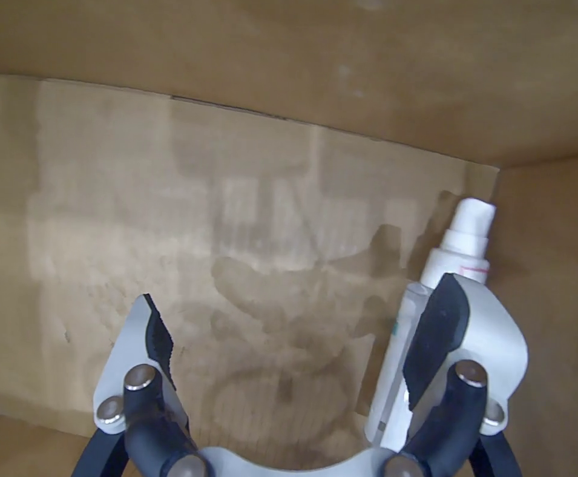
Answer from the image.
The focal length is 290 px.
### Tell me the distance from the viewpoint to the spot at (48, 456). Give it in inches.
6.7 in

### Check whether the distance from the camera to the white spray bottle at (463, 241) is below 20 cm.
Yes

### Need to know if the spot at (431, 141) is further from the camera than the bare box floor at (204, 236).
No

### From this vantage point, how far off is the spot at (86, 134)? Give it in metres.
0.155 m

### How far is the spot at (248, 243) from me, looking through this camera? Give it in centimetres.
15.8 cm

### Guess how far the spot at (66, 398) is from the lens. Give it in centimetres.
18.1 cm

